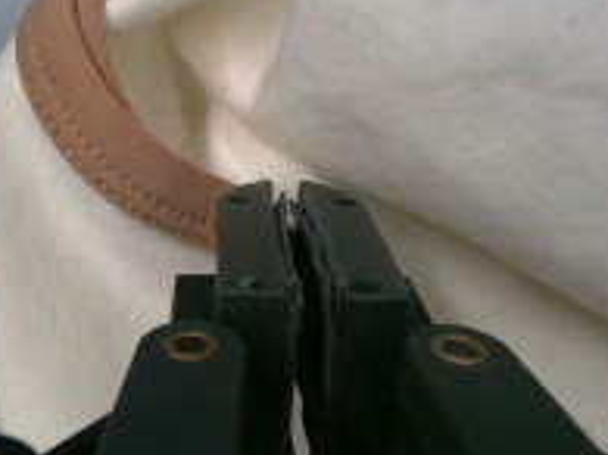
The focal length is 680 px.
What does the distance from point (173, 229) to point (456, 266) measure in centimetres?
4.6

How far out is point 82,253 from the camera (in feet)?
0.364

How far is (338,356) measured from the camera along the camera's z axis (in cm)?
7.6

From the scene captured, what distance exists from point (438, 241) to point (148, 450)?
6.8 cm

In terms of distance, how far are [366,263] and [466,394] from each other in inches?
0.84

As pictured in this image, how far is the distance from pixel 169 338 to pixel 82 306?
0.044 m

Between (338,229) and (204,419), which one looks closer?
(204,419)

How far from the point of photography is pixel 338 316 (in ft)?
0.247

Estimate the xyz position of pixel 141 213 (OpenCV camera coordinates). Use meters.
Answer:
(-0.027, -0.002, 0.112)

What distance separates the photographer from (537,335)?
10.4cm

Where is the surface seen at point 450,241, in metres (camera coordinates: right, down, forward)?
(0.023, 0.002, 0.112)

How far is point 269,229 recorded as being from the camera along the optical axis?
0.090 metres

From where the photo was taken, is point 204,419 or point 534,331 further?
point 534,331

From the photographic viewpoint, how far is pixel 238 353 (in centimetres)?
6.8

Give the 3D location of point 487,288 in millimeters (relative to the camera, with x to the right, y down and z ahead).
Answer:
(28, 9, 109)

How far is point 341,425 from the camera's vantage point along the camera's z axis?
7.8cm

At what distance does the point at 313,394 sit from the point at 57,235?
5.6 cm

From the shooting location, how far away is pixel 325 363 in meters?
0.078

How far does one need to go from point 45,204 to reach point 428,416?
0.079m

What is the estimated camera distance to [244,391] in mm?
67
